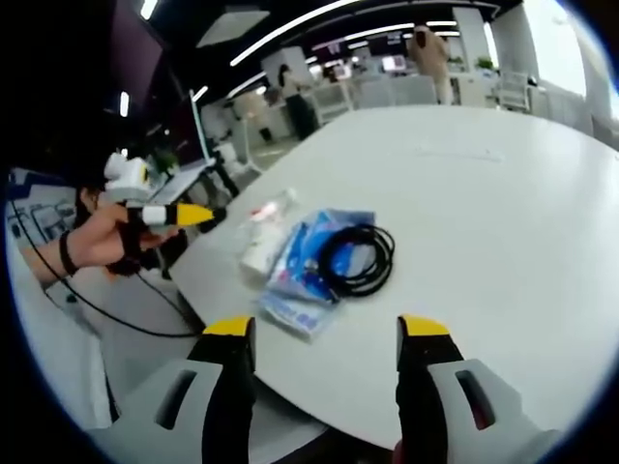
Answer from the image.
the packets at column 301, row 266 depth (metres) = 0.271
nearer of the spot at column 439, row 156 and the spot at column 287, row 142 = spot at column 439, row 156
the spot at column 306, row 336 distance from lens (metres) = 0.231
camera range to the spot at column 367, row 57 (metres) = 2.424
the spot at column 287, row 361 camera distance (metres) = 0.212
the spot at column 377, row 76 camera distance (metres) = 1.946
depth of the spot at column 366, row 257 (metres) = 0.278
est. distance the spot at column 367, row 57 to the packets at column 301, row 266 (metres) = 3.640
